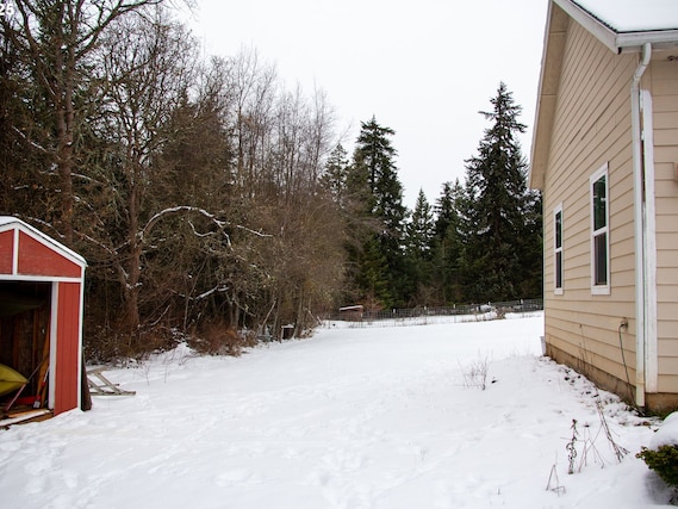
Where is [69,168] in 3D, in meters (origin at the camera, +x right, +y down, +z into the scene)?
(-5.48, -1.75, 9.58)

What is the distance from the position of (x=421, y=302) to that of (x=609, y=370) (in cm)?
3374

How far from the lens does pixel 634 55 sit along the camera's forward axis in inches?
193

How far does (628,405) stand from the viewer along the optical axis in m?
4.84

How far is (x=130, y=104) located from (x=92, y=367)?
6513 mm

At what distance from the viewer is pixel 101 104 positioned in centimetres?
1087

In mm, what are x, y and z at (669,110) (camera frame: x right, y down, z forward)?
(3302, -1443, 4687)

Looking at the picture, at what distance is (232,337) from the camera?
14.0 m

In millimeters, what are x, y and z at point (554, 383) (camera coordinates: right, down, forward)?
(3058, 1825, 6649)

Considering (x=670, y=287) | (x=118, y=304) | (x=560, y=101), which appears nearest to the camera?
(x=670, y=287)

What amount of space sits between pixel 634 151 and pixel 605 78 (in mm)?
1549

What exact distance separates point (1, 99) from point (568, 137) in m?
10.9

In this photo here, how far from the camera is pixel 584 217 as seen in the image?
679cm

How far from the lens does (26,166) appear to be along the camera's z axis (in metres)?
9.54

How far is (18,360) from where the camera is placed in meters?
7.29

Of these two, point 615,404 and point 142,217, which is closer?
point 615,404

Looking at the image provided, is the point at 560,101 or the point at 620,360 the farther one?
the point at 560,101

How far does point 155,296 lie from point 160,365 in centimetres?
207

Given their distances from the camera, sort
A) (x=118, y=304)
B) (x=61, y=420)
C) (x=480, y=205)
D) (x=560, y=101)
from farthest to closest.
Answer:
(x=480, y=205) → (x=118, y=304) → (x=560, y=101) → (x=61, y=420)

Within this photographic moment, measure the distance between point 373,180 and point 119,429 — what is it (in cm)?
3665

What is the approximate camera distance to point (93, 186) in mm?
10443

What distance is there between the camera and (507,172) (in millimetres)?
35608

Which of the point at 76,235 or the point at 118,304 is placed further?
the point at 118,304
